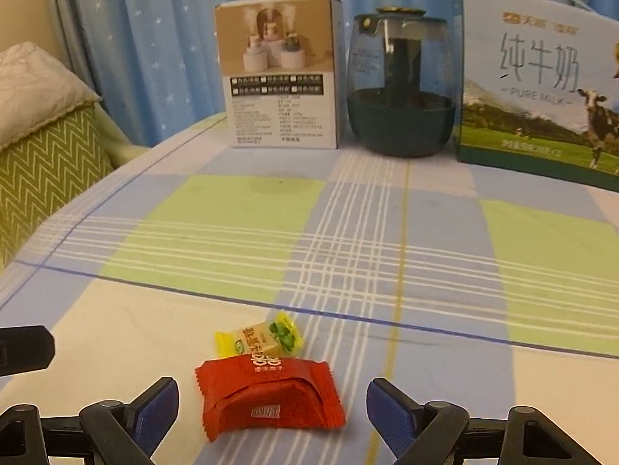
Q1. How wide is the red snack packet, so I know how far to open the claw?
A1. ~3.4 cm

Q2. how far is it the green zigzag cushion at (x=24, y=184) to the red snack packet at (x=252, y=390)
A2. ~101.1 cm

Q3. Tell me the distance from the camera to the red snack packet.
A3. ~17.0 cm

